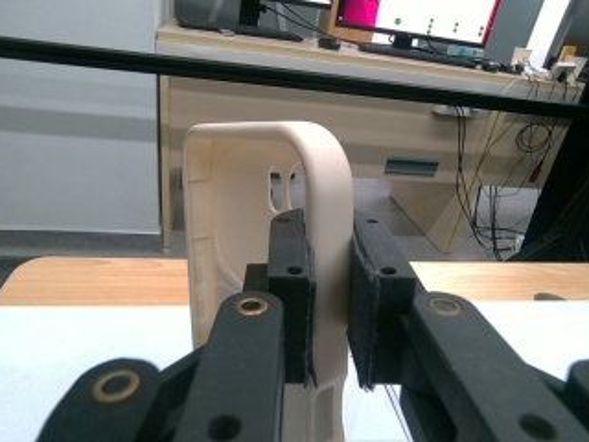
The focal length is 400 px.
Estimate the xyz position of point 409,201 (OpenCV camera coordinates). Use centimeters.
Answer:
(58.0, -9.8, 203.2)

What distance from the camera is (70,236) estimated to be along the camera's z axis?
1.377 m

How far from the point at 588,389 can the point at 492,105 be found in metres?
1.216

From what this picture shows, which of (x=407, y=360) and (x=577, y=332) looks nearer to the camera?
(x=407, y=360)

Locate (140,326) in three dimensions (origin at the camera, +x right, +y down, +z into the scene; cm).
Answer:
(-11.7, 8.1, 30.1)

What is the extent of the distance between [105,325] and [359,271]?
10.71 inches

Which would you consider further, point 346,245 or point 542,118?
point 542,118

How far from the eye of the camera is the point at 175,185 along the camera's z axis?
1448 mm

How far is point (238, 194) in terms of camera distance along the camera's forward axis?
0.509ft

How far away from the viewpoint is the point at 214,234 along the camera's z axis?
16.4 centimetres

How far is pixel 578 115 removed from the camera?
117.2 centimetres

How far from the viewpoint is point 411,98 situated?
1048 millimetres

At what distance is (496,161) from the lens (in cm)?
158.3

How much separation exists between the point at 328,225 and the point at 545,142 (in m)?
1.797

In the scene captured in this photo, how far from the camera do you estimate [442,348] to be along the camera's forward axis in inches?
2.43

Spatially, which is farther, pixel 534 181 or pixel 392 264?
pixel 534 181

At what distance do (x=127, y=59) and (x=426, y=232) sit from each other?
1479mm

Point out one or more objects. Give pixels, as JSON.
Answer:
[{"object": "beige phone case", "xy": [262, 229]}]
